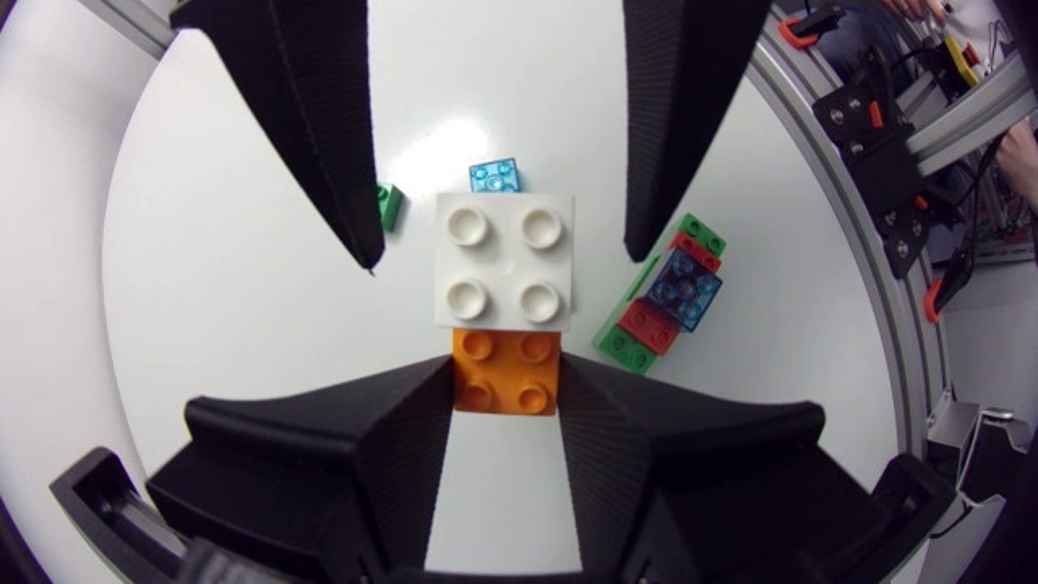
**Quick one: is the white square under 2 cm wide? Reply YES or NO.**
NO

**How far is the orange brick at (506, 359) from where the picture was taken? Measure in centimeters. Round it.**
Its depth is about 10 cm.

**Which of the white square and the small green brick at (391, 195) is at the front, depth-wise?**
The white square, I think.

